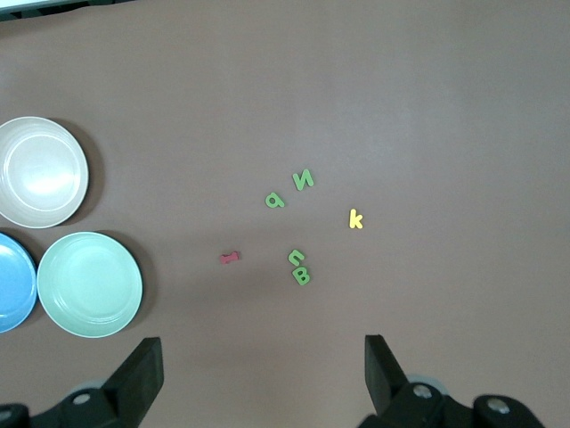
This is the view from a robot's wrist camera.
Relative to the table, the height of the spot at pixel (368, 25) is 0.0cm.
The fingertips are 45.6cm off the table.
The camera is 61.2cm above the table.
